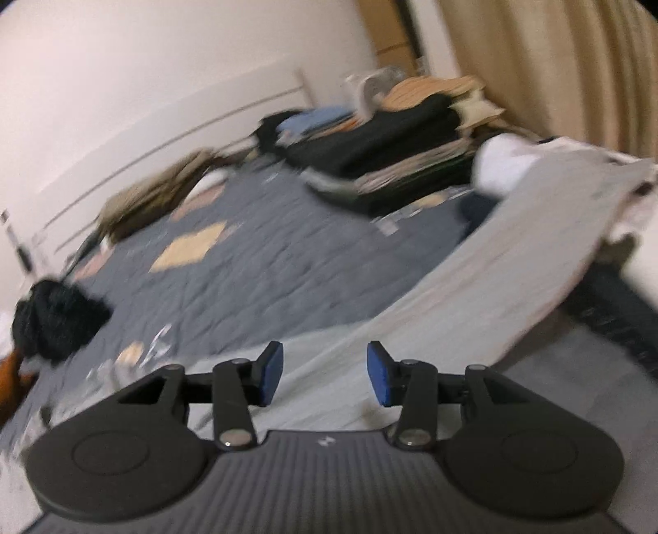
**Would pixel column 166, row 410 be more than 6 in from the camera in this shot? (Y/N)**
N

**Say how far pixel column 211, row 247 is from pixel column 72, row 209. [inches]**
approx 52.0 in

**I want the one farther from the camera, pixel column 378, row 63 or pixel column 501, row 453.**
Pixel column 378, row 63 is further.

**Please determine how far apart pixel column 501, row 453 and pixel column 387, row 36 are. [inches]**
Around 73.7 in, point to point.

**dist pixel column 260, row 295 to pixel column 378, row 63 in inches?**
I'd say 68.8 in.

